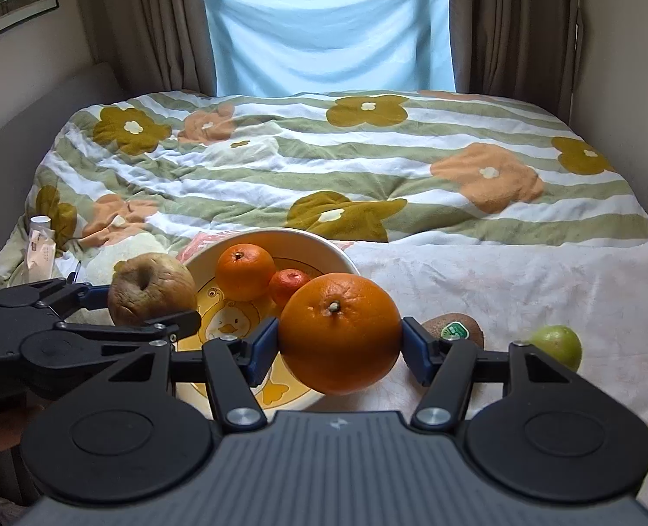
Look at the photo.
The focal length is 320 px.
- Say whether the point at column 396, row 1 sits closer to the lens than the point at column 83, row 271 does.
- Nope
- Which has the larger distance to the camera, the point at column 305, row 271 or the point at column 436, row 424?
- The point at column 305, row 271
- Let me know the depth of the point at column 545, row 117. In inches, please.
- 35.8 inches
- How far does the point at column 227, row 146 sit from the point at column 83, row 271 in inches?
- 22.5 inches
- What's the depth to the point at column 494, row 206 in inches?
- 24.7 inches
